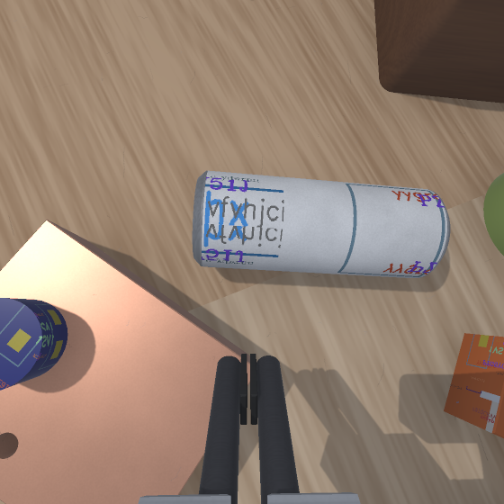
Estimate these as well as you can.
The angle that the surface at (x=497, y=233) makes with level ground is 87 deg.
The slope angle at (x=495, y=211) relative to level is 87 deg.
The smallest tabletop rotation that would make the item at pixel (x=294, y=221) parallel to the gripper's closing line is 3 deg.
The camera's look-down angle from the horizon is 78 deg.
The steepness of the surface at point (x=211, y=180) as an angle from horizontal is 32 deg.
